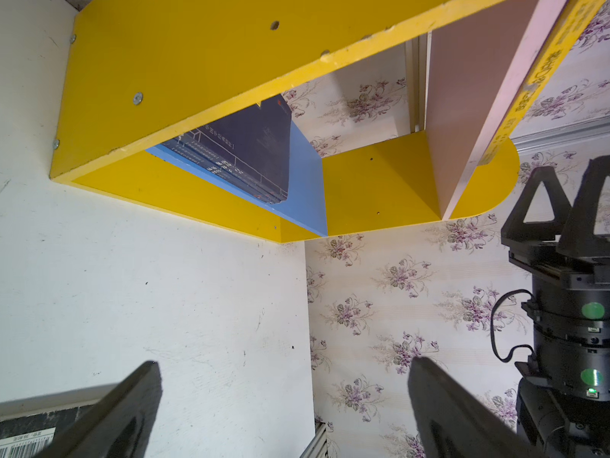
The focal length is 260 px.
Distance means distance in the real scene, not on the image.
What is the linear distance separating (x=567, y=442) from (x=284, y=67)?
0.402m

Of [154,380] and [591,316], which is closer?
[154,380]

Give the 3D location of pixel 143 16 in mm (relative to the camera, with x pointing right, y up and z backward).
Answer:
(-150, 184, -225)

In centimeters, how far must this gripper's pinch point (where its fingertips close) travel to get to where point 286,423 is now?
66.0

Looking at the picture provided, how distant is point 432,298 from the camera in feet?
2.641

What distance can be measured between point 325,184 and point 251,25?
0.517 metres

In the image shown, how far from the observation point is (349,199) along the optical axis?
646 millimetres

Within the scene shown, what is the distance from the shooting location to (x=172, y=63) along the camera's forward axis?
196 millimetres

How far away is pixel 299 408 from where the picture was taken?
697mm

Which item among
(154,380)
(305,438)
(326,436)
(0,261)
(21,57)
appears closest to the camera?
(154,380)

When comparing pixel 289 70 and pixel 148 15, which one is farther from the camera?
pixel 148 15

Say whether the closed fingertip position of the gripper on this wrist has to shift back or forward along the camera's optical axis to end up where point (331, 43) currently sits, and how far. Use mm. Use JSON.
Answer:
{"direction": "forward", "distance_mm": 48}

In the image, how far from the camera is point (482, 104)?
21.7 centimetres

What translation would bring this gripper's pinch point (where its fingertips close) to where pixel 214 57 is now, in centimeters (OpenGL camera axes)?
(-5.7, 16.4, -8.3)

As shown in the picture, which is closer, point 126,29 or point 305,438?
point 126,29

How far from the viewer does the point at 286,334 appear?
682 millimetres

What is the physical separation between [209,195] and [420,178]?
455 mm

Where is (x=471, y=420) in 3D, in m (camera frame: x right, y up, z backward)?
(0.042, -0.045, -0.069)

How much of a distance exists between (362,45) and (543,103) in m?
0.752

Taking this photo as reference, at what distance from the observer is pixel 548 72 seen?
16.9cm

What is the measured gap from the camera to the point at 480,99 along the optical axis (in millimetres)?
221

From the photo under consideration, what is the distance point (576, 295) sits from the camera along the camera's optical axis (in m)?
0.254

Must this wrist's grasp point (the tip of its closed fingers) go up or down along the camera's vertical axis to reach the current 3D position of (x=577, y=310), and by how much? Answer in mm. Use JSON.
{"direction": "down", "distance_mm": 21}

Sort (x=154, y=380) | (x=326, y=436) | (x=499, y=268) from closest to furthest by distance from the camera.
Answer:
(x=154, y=380) < (x=499, y=268) < (x=326, y=436)

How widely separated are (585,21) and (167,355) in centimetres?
47.4

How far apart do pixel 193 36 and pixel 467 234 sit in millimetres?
845

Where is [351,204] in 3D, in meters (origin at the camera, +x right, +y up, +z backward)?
(0.113, 0.056, -0.643)
